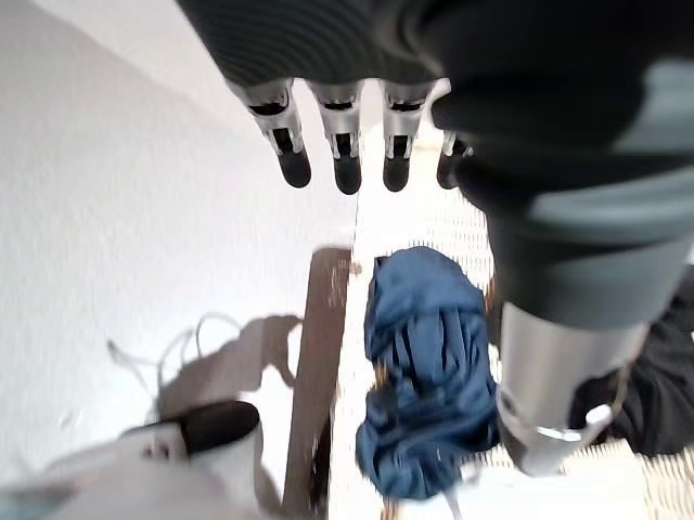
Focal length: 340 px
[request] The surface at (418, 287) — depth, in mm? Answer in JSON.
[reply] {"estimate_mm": 294}
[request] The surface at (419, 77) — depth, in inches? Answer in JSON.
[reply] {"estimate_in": 2.9}
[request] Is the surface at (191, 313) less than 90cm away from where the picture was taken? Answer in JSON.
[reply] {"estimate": true}
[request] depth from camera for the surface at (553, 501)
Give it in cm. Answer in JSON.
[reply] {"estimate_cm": 27.5}
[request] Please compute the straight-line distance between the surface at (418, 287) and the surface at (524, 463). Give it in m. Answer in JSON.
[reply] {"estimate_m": 0.174}
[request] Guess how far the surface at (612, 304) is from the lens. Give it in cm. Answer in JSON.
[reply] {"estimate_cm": 6.8}
